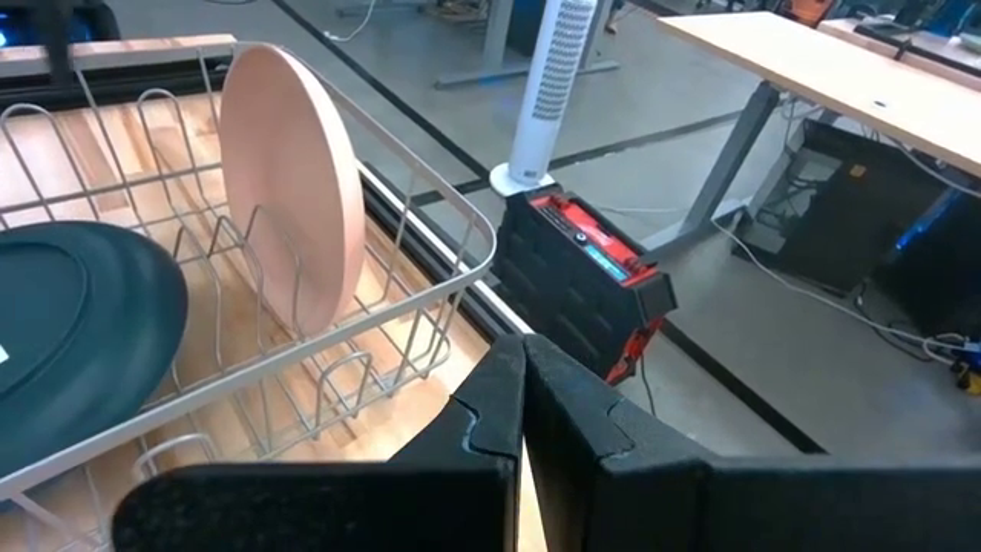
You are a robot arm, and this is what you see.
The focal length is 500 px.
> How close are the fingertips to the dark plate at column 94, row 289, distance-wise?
29.5 cm
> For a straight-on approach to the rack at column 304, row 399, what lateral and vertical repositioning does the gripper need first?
left by 13.7 cm, down by 14.6 cm
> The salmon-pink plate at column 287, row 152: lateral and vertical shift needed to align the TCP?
left by 14.4 cm, up by 1.4 cm
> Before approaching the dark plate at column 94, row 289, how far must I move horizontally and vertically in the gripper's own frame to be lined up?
left by 23.8 cm, down by 5.4 cm
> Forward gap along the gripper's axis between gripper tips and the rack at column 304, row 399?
19.3 cm
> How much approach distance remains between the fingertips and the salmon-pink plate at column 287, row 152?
23.9 cm
